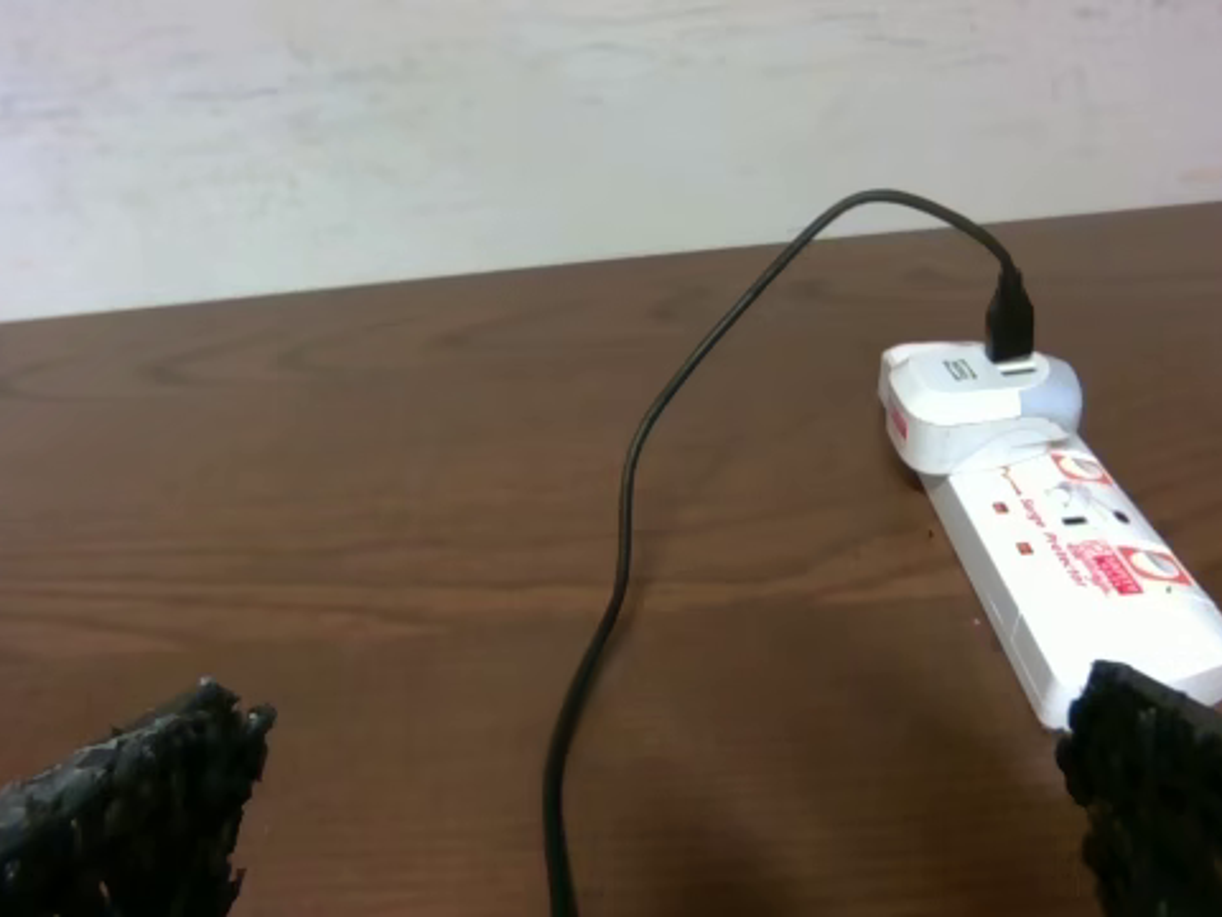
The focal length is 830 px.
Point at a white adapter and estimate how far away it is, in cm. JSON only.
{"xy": [1093, 597], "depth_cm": 26.6}
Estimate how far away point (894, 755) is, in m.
0.257
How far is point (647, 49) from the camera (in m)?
0.521
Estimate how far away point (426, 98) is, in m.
0.536
